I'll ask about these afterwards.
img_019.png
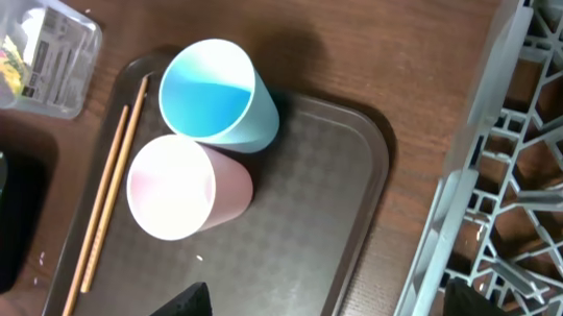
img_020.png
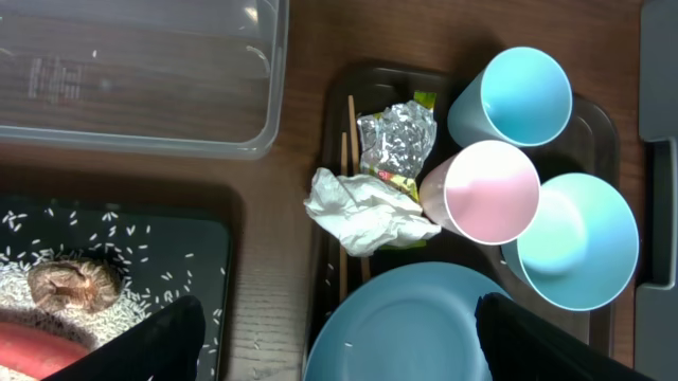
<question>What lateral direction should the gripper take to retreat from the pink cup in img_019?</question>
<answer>Right</answer>
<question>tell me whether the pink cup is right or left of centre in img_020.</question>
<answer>Right</answer>
